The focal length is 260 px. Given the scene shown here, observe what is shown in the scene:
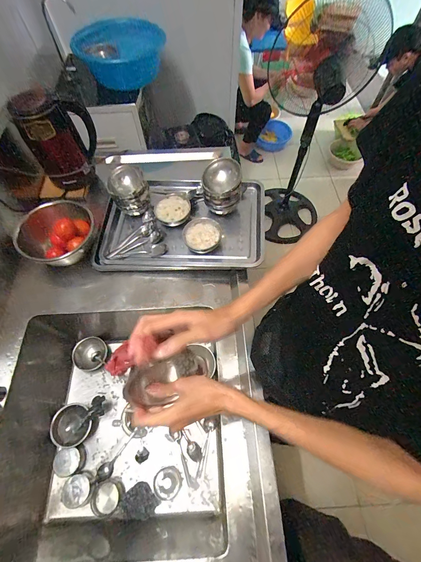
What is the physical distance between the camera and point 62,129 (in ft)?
2.61

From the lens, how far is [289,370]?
522mm

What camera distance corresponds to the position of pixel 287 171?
8.038 ft

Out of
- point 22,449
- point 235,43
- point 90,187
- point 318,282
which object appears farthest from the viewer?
point 235,43

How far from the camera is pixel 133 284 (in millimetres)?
756

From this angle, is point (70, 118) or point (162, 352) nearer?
point (162, 352)

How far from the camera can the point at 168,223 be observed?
790 mm

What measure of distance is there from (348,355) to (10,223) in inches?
37.15

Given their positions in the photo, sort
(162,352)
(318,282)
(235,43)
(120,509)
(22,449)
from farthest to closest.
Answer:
1. (235,43)
2. (22,449)
3. (120,509)
4. (318,282)
5. (162,352)

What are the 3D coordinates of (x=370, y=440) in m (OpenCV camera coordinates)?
(0.196, 0.194, 0.322)

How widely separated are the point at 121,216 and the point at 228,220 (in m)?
0.34

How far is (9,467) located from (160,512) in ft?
1.51

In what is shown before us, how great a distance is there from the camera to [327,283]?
1.322 ft

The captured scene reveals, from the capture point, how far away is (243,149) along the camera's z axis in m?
2.31

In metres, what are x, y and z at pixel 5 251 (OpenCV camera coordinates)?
(-0.642, -0.093, 0.828)

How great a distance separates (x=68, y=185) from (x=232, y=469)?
96.0cm

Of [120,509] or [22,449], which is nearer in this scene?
[120,509]

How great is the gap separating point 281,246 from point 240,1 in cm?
122.5

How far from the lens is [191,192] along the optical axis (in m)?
0.87

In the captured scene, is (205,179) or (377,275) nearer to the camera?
(377,275)

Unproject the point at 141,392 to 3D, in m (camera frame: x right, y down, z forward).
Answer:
(-0.103, 0.167, 0.397)

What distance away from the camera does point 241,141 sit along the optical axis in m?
2.21

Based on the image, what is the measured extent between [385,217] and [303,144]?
1285mm
